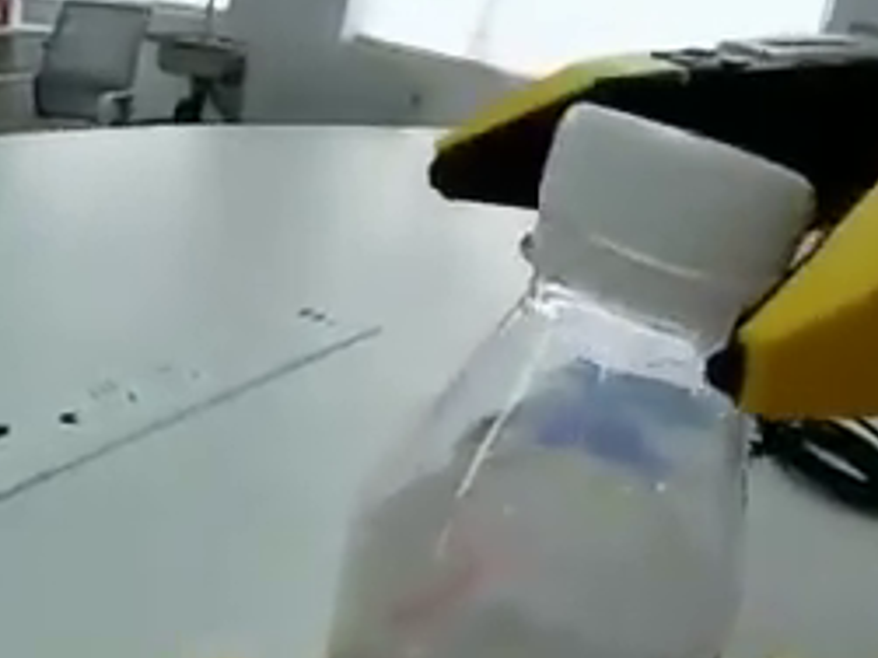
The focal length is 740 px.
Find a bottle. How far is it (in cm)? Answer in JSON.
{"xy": [540, 565], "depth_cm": 7.8}
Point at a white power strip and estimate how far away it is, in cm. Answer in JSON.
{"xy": [5, 442], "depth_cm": 25.0}
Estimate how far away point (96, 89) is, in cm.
242.2
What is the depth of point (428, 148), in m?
1.344
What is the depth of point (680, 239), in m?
0.072
